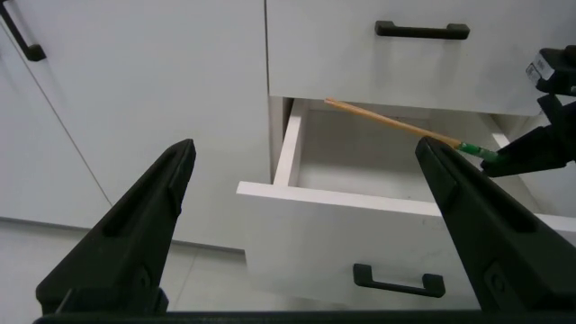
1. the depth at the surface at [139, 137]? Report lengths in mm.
513 mm
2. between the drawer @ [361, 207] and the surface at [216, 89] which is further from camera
The surface at [216, 89]
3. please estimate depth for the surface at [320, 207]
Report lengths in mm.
294 mm
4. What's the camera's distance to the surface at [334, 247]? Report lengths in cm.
33.8 cm
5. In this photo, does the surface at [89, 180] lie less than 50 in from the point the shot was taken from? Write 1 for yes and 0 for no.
1
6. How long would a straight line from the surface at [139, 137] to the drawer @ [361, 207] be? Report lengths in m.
0.409 m
